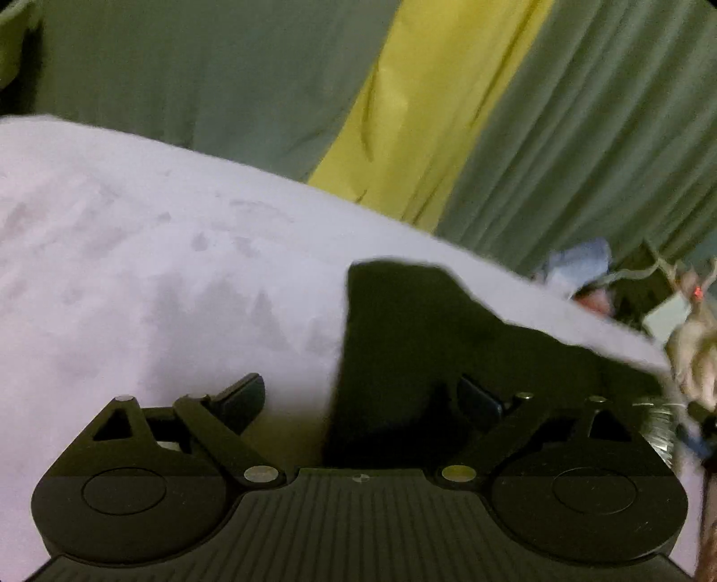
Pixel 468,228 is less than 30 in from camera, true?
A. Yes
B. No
B

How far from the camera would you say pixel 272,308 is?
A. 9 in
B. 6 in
A

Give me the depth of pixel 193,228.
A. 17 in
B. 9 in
B

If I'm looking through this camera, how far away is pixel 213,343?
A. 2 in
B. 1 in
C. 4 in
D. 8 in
D

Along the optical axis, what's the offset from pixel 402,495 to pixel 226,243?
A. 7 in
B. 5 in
A

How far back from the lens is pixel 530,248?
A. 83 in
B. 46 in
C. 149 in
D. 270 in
B

